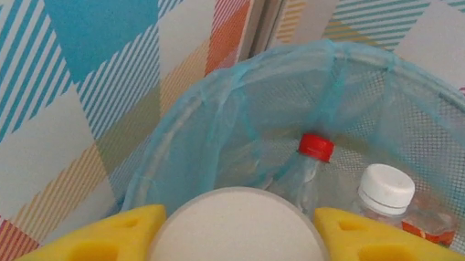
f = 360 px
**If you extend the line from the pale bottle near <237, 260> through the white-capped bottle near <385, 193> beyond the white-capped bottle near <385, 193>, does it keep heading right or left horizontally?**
right

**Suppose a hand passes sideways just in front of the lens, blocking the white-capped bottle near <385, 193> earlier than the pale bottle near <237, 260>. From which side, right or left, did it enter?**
right

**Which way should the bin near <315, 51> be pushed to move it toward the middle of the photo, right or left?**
left

